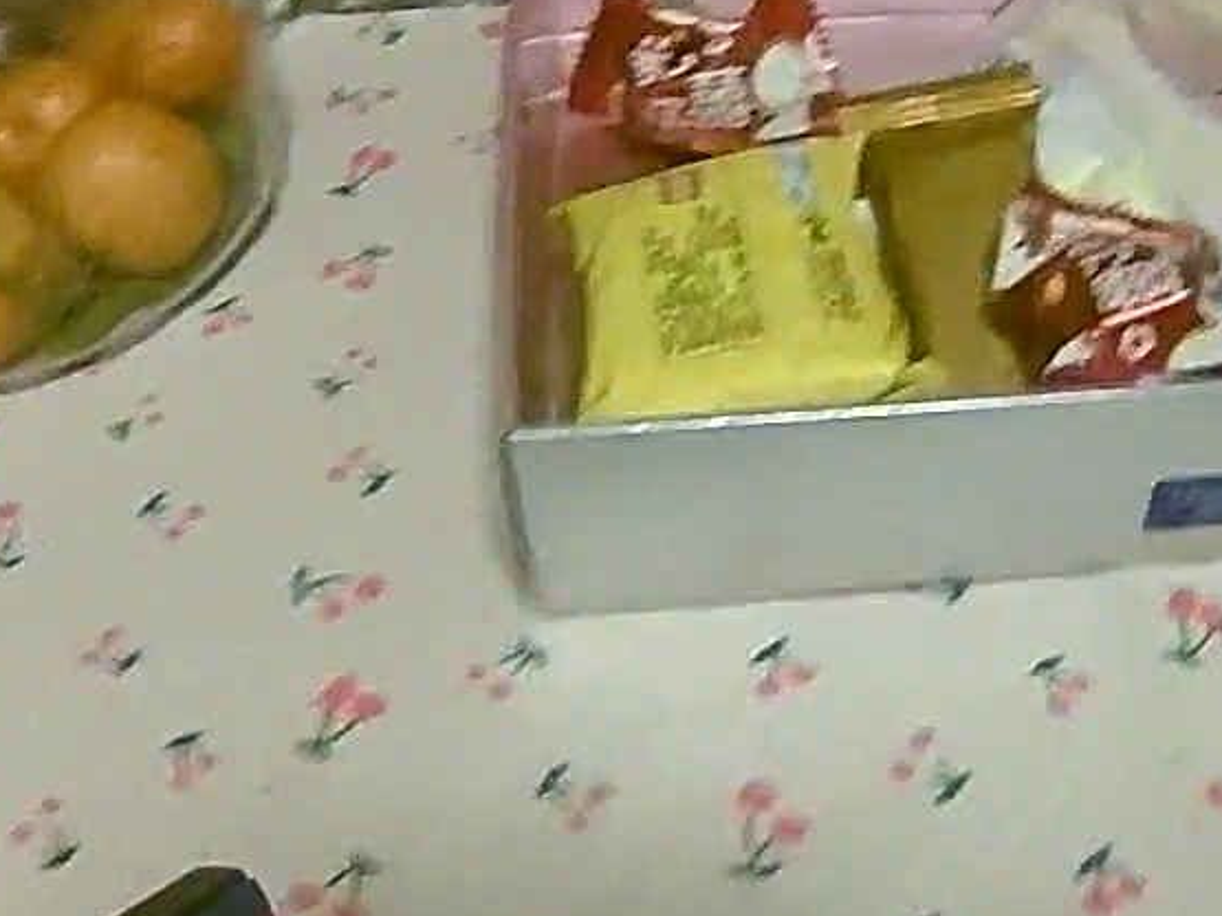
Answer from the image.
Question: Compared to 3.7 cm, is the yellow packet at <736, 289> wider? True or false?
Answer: true

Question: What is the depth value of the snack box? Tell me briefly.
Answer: Approximately 27.4 cm.

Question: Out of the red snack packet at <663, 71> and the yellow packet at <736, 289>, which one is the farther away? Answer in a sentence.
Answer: The red snack packet lies farther out.

